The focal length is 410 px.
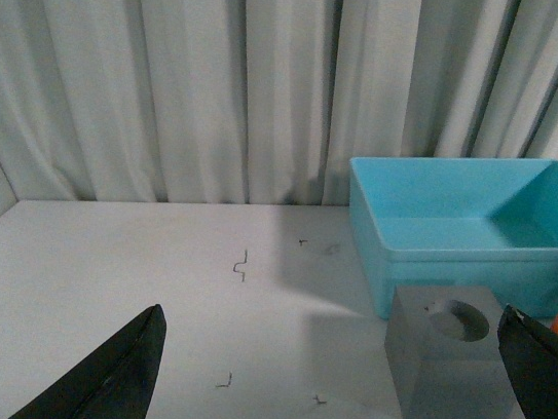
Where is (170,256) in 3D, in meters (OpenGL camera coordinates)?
(-0.149, -0.064, -0.561)

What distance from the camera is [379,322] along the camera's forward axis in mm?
455

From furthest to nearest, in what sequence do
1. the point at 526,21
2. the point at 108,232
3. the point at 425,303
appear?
the point at 108,232
the point at 526,21
the point at 425,303

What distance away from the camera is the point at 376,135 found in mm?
604

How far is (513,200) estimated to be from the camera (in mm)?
634

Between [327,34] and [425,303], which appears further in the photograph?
[327,34]

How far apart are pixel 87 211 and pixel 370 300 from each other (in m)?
0.466

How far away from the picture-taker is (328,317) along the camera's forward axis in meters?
0.461

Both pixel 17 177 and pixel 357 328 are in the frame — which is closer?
pixel 357 328

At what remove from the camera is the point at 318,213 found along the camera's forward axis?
66.2cm

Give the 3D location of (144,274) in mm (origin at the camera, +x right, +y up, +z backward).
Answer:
(-173, -84, -527)

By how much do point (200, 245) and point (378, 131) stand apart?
0.306 meters

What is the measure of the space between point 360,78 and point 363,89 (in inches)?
0.62

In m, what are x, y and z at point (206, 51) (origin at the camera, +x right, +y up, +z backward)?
(-0.095, 0.206, -0.545)

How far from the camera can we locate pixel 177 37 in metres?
0.530

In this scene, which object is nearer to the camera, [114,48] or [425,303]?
[425,303]

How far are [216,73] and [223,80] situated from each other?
1.3 centimetres

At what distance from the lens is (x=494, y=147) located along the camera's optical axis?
2.028 ft

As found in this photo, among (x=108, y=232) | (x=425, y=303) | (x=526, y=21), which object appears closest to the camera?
(x=425, y=303)

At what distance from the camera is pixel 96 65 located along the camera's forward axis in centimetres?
55.2

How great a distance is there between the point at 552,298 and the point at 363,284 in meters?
0.208

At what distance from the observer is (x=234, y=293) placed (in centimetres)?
49.8

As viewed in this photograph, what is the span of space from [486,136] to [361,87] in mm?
217
